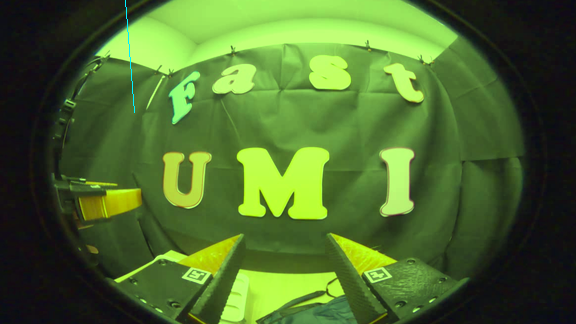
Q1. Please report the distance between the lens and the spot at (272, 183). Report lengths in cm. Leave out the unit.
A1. 60.0

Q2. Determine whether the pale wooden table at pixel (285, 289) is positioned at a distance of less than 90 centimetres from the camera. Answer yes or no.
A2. Yes.

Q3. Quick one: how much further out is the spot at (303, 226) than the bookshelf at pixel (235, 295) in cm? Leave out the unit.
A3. 29.3

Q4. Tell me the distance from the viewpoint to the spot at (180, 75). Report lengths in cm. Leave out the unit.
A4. 70.9

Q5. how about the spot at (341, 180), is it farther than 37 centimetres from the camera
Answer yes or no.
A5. Yes.

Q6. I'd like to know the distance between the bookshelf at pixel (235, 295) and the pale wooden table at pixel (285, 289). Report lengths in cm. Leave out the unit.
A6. 32.8

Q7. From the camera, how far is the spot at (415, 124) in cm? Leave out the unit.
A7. 56.2

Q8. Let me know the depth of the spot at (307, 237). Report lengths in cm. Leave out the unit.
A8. 55.4

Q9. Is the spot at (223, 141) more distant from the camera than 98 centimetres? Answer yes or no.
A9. No.

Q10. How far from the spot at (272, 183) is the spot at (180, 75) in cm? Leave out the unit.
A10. 94.3

